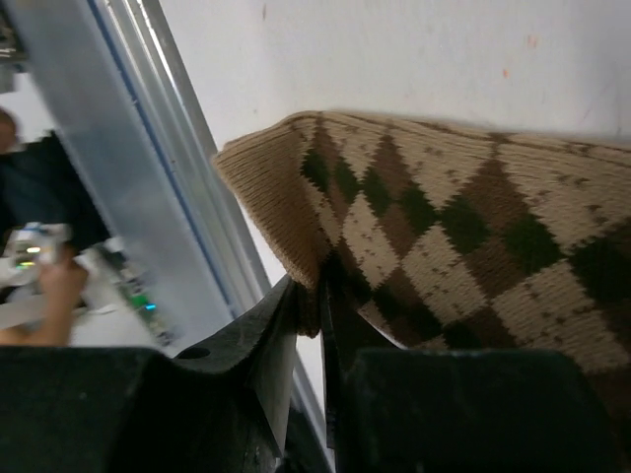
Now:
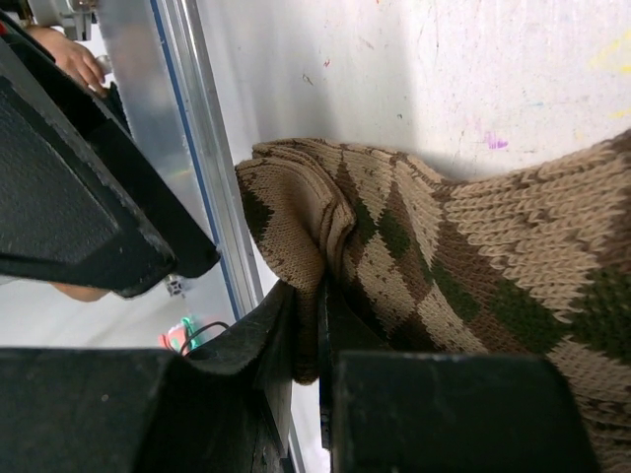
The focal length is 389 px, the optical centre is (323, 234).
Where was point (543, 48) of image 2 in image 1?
out of view
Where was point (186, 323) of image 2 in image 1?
hidden
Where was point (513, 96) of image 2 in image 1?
out of view
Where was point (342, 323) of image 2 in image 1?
on the gripper
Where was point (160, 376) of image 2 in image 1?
on the gripper
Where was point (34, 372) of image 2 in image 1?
on the gripper
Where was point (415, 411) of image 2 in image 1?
on the gripper
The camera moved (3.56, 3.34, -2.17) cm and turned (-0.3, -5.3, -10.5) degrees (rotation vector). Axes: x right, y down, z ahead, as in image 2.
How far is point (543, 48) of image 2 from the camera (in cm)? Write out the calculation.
Same point in image 1: out of view, so can't triangulate
Estimated depth ≈ 6.6 cm
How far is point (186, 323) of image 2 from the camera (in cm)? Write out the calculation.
Same point in image 1: hidden, so can't triangulate
Estimated depth ≈ 81.6 cm
